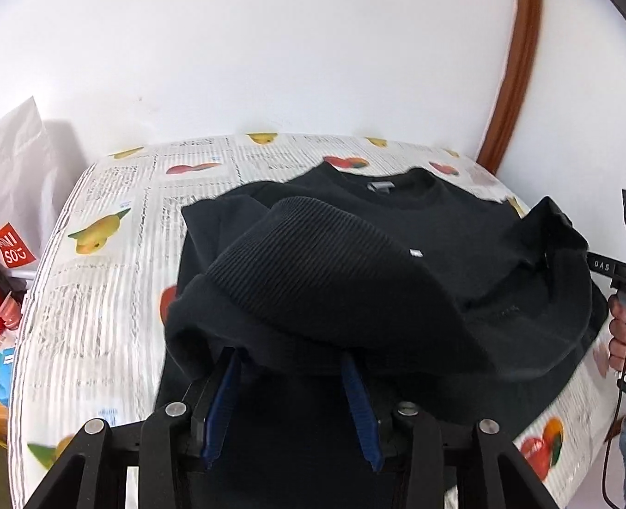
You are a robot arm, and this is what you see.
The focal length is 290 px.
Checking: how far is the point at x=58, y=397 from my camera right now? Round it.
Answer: approx. 12cm
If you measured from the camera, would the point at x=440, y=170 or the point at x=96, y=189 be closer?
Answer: the point at x=96, y=189
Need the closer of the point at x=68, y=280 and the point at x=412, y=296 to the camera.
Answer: the point at x=412, y=296
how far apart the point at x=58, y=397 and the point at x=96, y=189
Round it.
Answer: approx. 29cm
